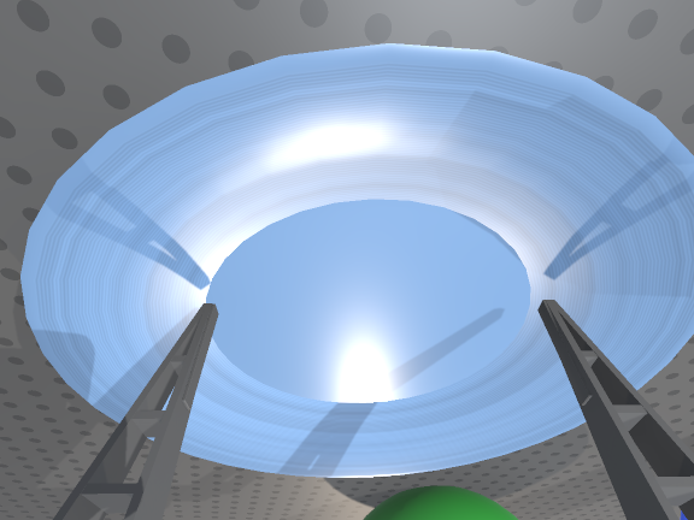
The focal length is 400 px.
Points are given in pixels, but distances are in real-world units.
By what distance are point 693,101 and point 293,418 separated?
184mm

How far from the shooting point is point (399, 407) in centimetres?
19.3

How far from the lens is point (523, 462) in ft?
0.87

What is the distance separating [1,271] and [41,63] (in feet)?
0.26

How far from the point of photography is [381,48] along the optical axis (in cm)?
6.7

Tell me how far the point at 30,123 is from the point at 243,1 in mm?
61

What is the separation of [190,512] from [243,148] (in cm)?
33.8

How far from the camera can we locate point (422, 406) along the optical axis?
7.54 inches

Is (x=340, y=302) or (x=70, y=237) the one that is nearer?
(x=70, y=237)

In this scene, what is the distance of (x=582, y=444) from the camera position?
0.812ft

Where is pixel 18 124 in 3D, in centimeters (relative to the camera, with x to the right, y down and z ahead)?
(-8.0, -3.3, 9.7)

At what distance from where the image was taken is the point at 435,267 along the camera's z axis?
0.13 metres

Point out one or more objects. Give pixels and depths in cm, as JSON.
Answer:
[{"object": "plate", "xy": [374, 255], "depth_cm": 12.5}]

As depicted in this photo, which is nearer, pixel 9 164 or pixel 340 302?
pixel 9 164

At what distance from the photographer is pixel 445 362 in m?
0.17

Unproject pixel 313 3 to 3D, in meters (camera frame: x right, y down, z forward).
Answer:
(-0.007, -0.052, 0.081)

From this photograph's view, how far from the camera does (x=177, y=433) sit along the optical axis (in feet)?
0.34
